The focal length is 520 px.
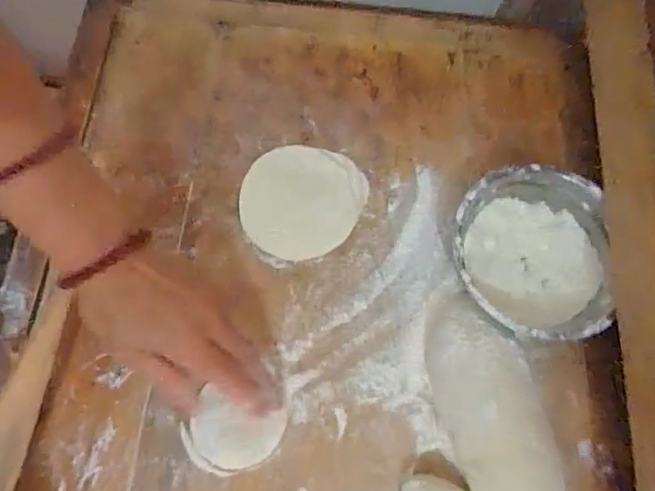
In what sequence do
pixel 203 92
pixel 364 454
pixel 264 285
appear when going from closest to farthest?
1. pixel 364 454
2. pixel 264 285
3. pixel 203 92

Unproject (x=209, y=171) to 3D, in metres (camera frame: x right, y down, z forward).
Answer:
(-0.111, -0.070, 0.483)

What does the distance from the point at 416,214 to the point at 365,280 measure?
80 millimetres

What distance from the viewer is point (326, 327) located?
437 millimetres

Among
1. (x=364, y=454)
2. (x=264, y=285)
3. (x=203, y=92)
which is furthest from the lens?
(x=203, y=92)

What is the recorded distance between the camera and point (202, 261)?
1.488 ft

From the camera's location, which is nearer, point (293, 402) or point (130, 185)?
point (293, 402)

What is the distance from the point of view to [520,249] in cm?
46.9

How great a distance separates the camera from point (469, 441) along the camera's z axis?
0.406 meters

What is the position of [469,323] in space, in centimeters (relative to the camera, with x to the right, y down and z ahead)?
(11.3, 6.1, 40.9)

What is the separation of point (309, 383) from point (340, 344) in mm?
41

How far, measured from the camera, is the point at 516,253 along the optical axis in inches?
18.40

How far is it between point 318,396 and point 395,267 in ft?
0.423

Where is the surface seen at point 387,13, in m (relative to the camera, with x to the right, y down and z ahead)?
(0.065, -0.251, 0.559)

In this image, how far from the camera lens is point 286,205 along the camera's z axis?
0.472m

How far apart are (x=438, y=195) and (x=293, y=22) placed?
23.8 cm

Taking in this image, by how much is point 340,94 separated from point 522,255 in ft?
0.772

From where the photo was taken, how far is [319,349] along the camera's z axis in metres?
0.430

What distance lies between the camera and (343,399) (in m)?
0.420

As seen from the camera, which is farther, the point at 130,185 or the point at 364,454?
the point at 130,185

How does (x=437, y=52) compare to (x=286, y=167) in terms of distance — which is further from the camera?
(x=437, y=52)

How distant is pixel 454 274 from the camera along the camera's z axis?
0.456 metres

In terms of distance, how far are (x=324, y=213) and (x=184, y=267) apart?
5.23 inches
